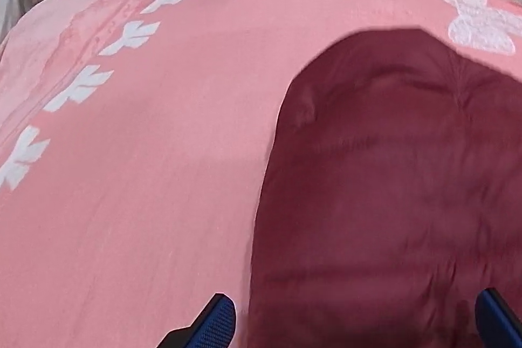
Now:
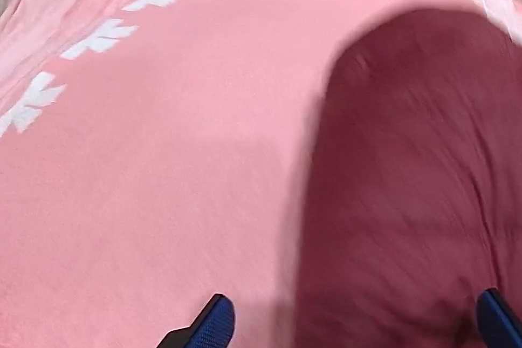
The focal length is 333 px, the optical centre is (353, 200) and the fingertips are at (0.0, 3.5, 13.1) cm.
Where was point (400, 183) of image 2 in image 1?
[336, 226]
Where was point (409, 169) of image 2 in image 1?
[344, 212]
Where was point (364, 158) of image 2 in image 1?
[305, 202]
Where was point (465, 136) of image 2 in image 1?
[401, 170]
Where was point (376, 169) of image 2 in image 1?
[315, 212]
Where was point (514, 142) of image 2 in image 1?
[454, 170]
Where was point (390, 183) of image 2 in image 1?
[327, 227]
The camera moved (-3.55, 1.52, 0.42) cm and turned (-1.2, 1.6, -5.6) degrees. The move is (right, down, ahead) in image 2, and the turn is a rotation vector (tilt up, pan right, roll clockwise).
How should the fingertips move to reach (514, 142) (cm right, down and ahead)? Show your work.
Match in image 1: (454, 170)
Lens distortion: too large to triangulate
Depth by eye: about 14.7 cm
Right of the camera: about 7.9 cm
Down from the camera: about -2.8 cm
Offset = (right, down, depth) - fingertips = (7.9, -2.8, 14.7) - (0.0, 3.5, 13.1) = (7.9, -6.3, 1.6) cm
Between the fingers? no
